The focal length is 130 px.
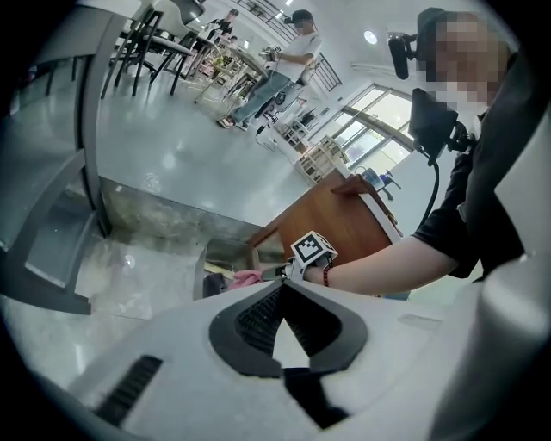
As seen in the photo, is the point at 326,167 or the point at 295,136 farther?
the point at 295,136

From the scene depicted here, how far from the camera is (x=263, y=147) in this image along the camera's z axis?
1648 mm

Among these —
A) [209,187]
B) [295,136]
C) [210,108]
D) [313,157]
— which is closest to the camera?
[209,187]

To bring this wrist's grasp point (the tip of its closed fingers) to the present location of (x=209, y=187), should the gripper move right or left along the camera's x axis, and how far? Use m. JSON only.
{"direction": "left", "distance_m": 0.346}

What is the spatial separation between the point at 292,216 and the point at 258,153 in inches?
43.46

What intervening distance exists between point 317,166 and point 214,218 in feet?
8.253

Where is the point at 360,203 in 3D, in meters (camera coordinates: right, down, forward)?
(0.249, -0.037, 0.364)

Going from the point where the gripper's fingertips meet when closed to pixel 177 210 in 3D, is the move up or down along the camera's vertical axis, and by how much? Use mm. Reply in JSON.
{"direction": "up", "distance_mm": 73}

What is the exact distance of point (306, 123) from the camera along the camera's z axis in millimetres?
4443

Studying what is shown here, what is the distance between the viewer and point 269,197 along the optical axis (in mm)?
944

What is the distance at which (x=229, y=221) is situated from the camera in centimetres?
57.5

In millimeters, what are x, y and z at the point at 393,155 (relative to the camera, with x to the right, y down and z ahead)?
(2989, -1594, 2588)

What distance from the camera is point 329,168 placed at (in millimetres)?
2612

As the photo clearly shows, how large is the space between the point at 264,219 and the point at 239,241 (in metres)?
0.203

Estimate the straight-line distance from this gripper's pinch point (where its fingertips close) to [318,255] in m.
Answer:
0.168

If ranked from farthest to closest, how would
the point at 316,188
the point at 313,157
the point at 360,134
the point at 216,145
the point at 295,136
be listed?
the point at 295,136 → the point at 360,134 → the point at 313,157 → the point at 216,145 → the point at 316,188

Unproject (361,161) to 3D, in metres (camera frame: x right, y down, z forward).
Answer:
(2.363, -1.580, 3.254)

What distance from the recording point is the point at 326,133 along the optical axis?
4.386 metres

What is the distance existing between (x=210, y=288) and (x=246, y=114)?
5.068ft

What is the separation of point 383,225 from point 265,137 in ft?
7.951

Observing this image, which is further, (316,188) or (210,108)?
(210,108)

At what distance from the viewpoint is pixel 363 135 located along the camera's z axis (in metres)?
3.322

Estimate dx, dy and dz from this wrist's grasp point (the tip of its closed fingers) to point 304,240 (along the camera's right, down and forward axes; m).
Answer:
(0.049, 0.005, 0.186)

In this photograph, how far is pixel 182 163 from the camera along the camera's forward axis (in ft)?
1.686

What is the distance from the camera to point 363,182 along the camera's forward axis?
0.348 m

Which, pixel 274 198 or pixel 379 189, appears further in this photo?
pixel 274 198

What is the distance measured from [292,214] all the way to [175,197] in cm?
47.7
